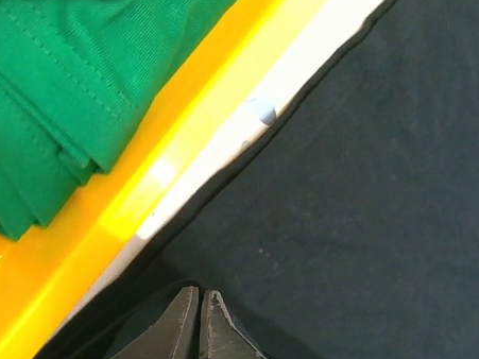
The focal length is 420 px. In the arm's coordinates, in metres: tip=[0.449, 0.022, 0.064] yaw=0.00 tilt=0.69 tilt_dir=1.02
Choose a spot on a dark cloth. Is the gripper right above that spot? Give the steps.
Dark cloth: pixel (378, 240)
Going straight down, the gripper lands at: (159, 251)
Gap right in the image ≈ 0.138 m
Gap up in the image ≈ -0.011 m, after correcting for the viewing angle (in raw pixels, the point is above the landing spot)
Image right, in the arm's axes = (cos(yaw), sin(yaw)) = (cos(0.00), sin(0.00)) = (1.000, 0.000)
Image up, in the arm's axes = (-sin(yaw), cos(yaw)) = (0.000, 1.000)
Move = gap right · image right + gap up · image up = 0.138 · (1.000, 0.000) + (-0.011) · (0.000, 1.000) = (0.138, -0.011) m
Goal = tip + move = (0.449, 0.022) + (0.138, -0.011) = (0.587, 0.011) m
Distance to move = √(0.138² + (-0.011)²) = 0.138 m
Lined up (within 0.02 m)? 0.138 ≥ 0.02, so no
